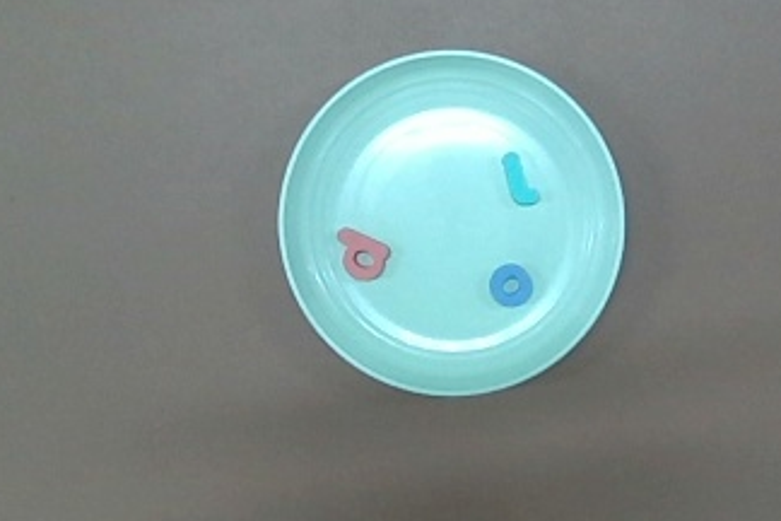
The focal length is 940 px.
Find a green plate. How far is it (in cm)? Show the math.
Pixel: (451, 215)
Edges: (280, 223), (623, 223)
Apparent size = 623 - 280 = 343 px
Physical size ≈ 19.6 cm
Depth = focal length × physical size / apparent size = 940 × 19.6 / 343 = 53.7 cm
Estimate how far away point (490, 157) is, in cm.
54.7
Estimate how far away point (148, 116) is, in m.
0.546
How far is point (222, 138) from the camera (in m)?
0.548
